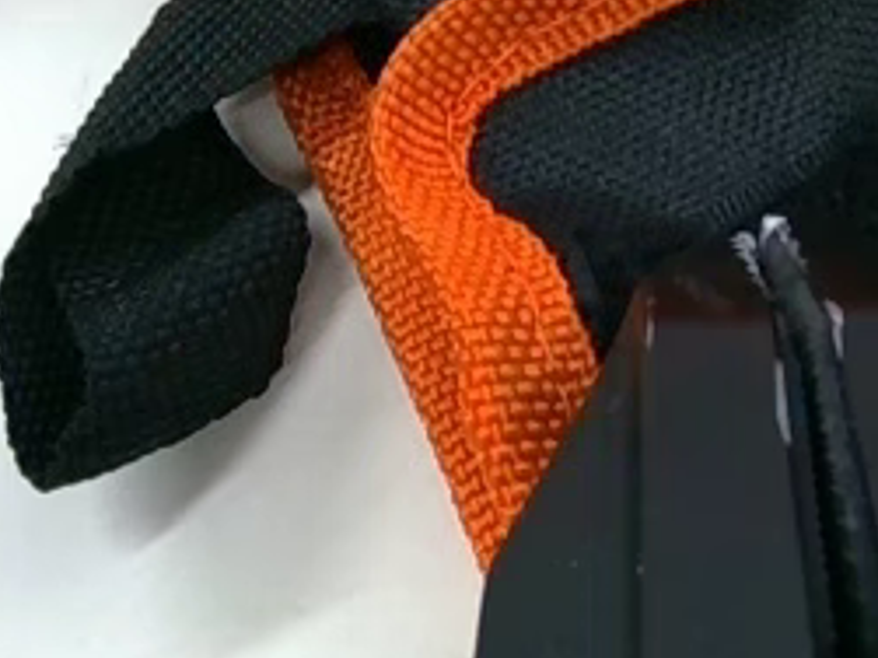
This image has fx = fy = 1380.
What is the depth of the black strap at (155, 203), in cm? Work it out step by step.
True size: about 2.0 cm
Edge pixels: (54, 176), (304, 244)
Size in pixels = sqrt((304 - 54)^2 + (244 - 176)^2) = 259 px
Depth = focal length * true size / size in pixels = 1380 * 2.0 / 259 = 10.7 cm
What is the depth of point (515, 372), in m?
0.094
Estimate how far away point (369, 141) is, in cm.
10.9
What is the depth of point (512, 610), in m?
0.065
